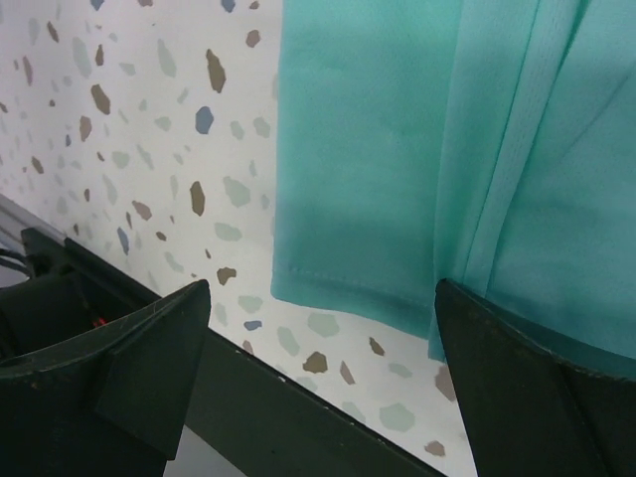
* **the teal t-shirt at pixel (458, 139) left/right from fingers:** 45 millimetres right
* **the teal t-shirt distance to camera:** 127 millimetres
